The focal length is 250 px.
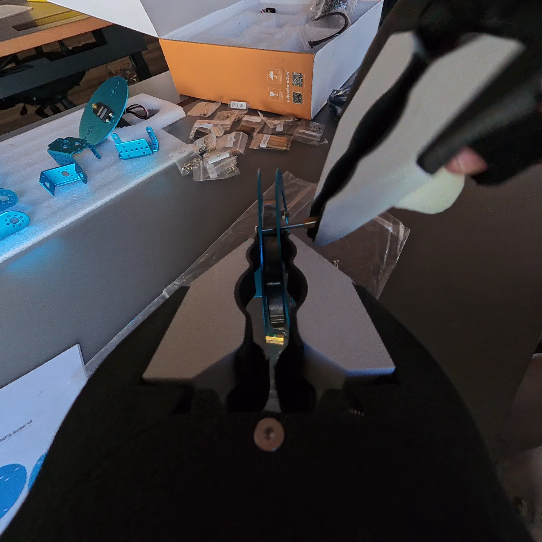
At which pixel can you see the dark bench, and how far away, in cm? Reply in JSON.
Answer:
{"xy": [460, 285], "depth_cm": 22.9}

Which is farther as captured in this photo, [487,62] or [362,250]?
[362,250]

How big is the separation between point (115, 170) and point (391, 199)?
383 millimetres

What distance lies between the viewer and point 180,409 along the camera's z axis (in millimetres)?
60

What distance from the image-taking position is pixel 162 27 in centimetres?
42.7

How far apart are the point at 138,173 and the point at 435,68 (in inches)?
14.19

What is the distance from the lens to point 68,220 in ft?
1.00

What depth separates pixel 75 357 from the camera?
0.22 meters

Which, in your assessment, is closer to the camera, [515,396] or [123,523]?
[123,523]

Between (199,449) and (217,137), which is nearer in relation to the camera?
(199,449)

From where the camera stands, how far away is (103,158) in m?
0.37

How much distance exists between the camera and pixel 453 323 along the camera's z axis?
21.2cm

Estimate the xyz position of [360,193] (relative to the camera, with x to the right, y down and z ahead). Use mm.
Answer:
(41, -36, 111)

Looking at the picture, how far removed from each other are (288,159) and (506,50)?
0.950 ft

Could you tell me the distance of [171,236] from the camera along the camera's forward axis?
28.4 cm

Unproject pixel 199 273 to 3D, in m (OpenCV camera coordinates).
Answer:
(-0.073, 0.001, 0.255)

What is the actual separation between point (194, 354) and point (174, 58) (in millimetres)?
547

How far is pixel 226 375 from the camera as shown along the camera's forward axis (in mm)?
69
